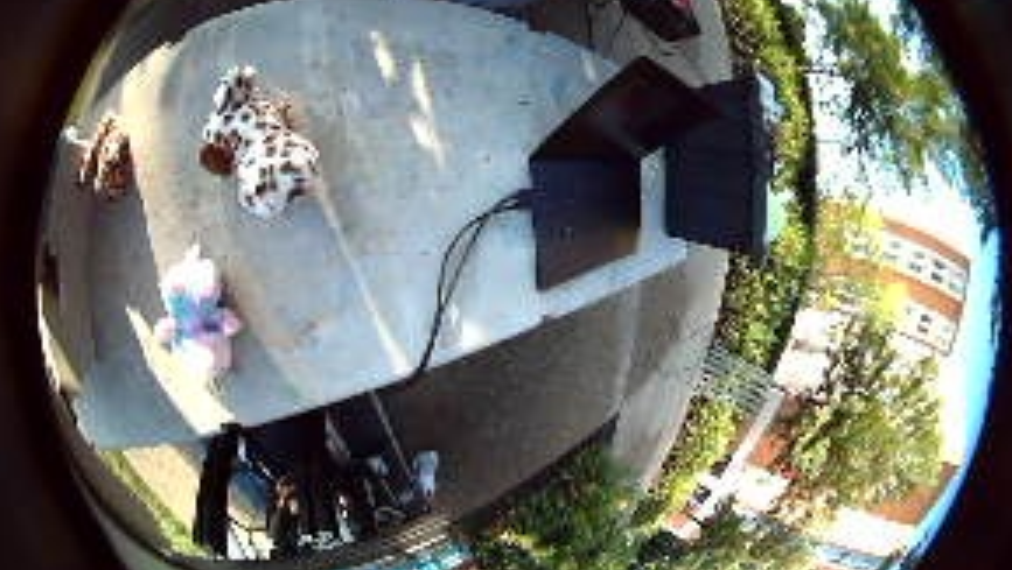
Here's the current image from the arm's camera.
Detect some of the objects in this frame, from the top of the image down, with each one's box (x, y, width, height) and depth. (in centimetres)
black laptop: [529, 56, 189, 234], 49.5 cm
black cable: [403, 189, 126, 196], 39.9 cm

